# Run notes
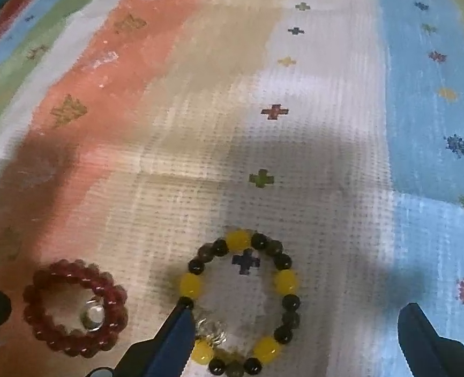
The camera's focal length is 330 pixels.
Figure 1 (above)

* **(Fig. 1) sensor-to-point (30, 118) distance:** 28.1 cm
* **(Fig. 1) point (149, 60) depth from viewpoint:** 29.3 cm
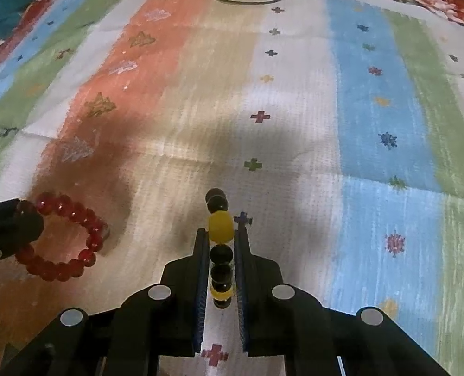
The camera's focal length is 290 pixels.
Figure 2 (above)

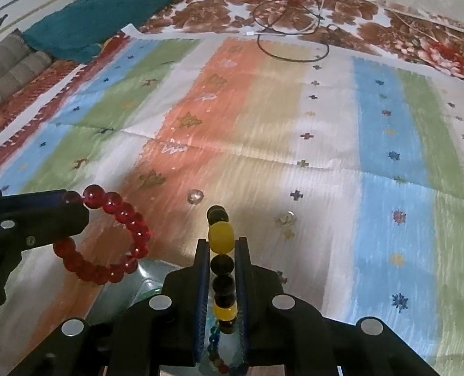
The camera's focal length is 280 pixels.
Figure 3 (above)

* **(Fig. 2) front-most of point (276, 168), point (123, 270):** point (123, 270)
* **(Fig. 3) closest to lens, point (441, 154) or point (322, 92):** point (441, 154)
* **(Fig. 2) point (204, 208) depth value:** 24.7 cm
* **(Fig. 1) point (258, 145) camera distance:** 22.5 cm
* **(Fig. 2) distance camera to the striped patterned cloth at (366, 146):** 26.7 cm
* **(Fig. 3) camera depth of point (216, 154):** 40.4 cm
